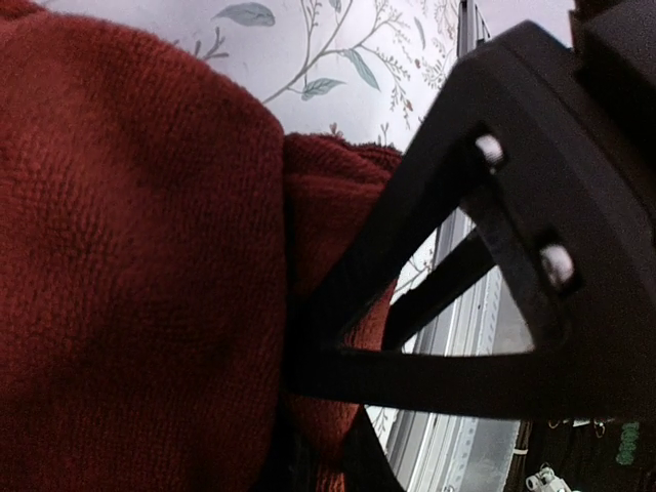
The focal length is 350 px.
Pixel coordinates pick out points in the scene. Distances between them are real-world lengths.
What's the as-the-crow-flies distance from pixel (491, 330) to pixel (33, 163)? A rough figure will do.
34 centimetres

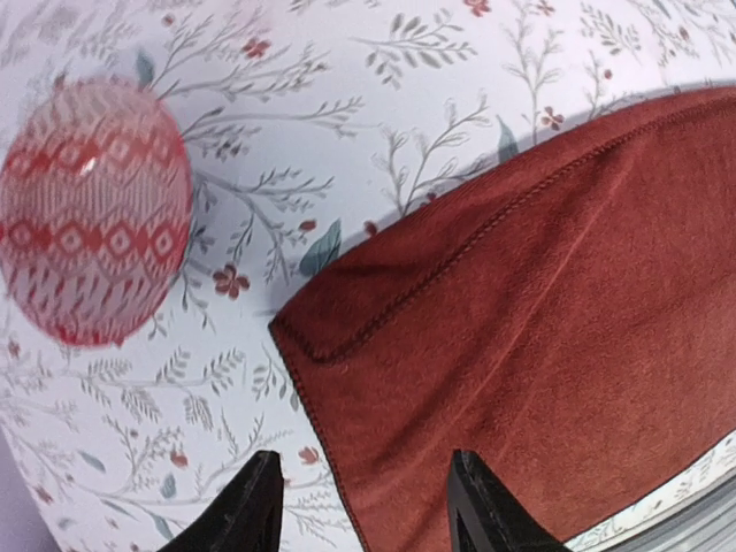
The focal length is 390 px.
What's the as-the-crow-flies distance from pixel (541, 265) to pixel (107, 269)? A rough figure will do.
19 centimetres

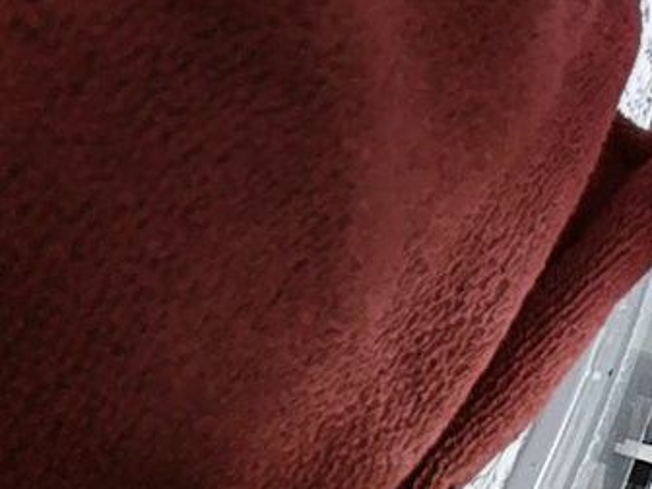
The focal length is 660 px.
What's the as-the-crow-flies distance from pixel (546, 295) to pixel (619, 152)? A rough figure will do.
3 centimetres

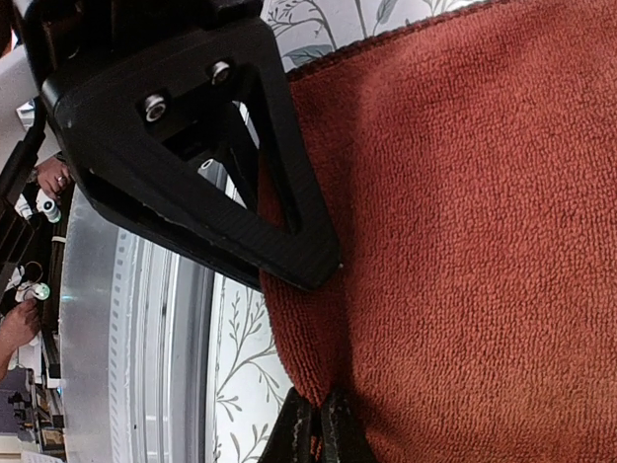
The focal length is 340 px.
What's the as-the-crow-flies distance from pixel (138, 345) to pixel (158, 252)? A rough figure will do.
7 centimetres

